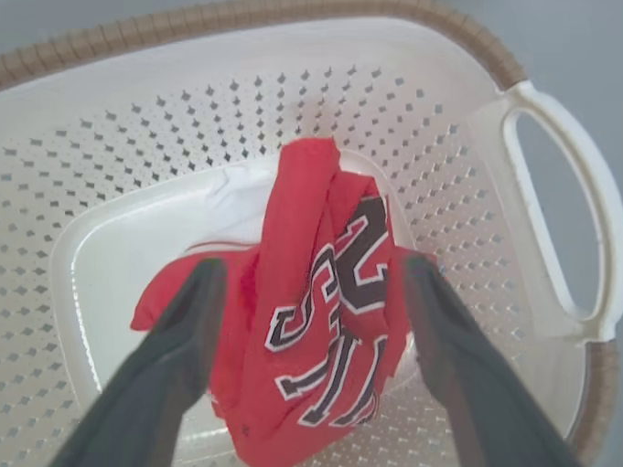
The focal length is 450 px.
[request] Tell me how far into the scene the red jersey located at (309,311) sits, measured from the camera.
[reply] 0.239 m
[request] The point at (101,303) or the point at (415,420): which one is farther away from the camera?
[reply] The point at (101,303)
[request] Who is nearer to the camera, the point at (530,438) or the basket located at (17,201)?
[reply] The point at (530,438)
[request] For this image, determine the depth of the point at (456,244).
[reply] 0.279 m
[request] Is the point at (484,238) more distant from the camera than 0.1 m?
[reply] Yes
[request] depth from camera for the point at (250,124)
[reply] 0.280 m
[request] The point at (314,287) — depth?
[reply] 0.244 m
